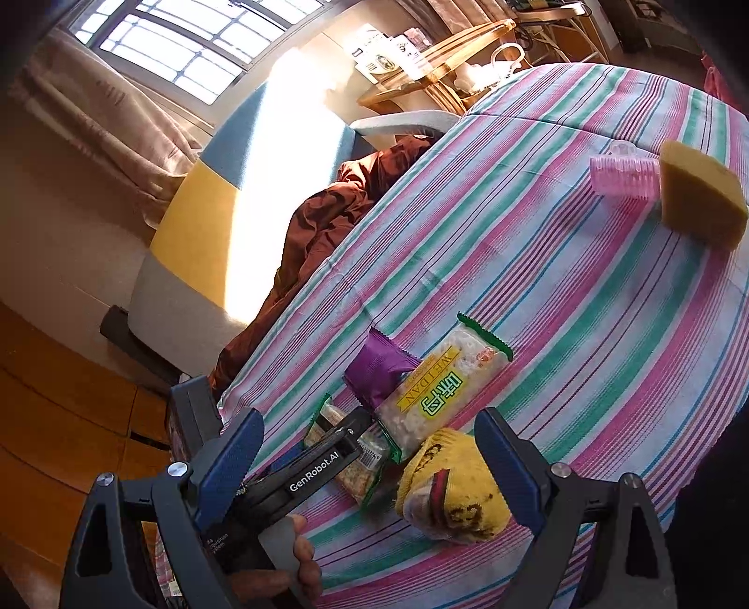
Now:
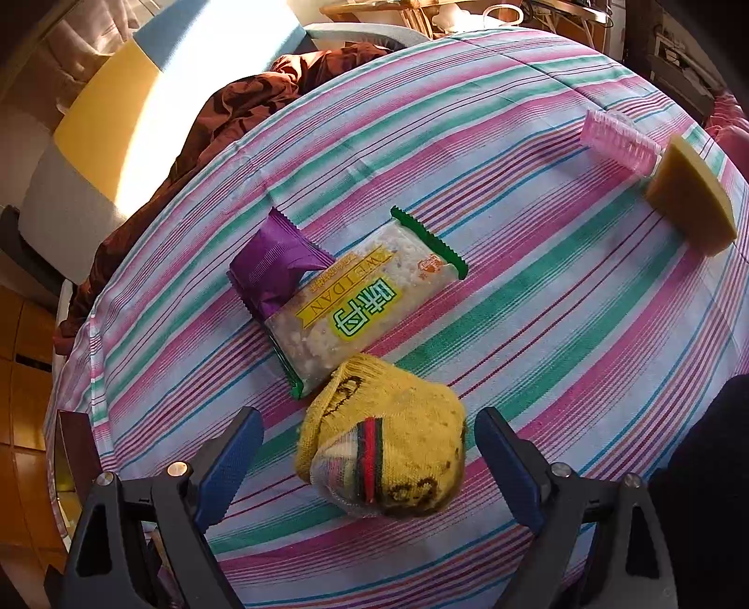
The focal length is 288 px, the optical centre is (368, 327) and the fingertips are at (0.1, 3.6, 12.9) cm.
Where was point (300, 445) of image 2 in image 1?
[399, 493]
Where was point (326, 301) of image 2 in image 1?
[416, 393]
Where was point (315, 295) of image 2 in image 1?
[408, 389]
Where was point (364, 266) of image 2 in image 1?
[440, 364]
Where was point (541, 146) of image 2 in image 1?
[565, 213]
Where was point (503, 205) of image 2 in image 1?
[540, 287]
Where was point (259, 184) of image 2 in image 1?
[356, 300]
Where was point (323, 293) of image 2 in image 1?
[413, 387]
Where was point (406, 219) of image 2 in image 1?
[468, 321]
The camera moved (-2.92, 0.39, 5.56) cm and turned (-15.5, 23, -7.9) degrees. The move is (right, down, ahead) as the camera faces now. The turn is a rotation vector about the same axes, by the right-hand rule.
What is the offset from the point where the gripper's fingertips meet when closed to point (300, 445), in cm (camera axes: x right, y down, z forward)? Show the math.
Same point in image 1: (399, 493)
Lens distortion: too large to triangulate
Estimated depth ≈ 11.0 cm
Right of the camera ≈ -2.8 cm
Down from the camera ≈ 4.9 cm
Offset = (right, down, depth) - fingertips = (-2.8, 4.9, 11.0) - (0.1, 3.6, 12.9) = (-2.9, 1.3, -1.9) cm
If I closed now, would that point be between the fingertips? maybe
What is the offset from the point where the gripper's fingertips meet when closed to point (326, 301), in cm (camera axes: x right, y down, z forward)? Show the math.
Same point in image 1: (416, 393)
Lens distortion: small
Without the rotation = (416, 393) rotated by (15.5, -23, 7.9) degrees = (294, 311)
Disparity in x = 294 - 326 = -32 px
Pixels from centre = 294 - 368 = -74 px
Depth = (focal length · move right - pixels from centre · move ahead) / disparity = (288 · (-2.92) - (-74) · 5.56) / (-32) = (-840.96 - (-411.44)) / (-32) = -429.52 / (-32) = 13.4 cm
Right of the camera = (x - centre x) · depth / focal length = (326 - 368) · 13.4 / 288 = -2.0 cm
Down from the camera = (y - centre y) · depth / focal length = (301 - 327) · 13.4 / 288 = -1.2 cm
Offset = (right, down, depth) - fingertips = (-2.0, -1.2, 13.4) - (0.1, 3.6, 12.9) = (-2.1, -4.8, 0.5) cm
If I closed now, would that point be between the fingertips? no
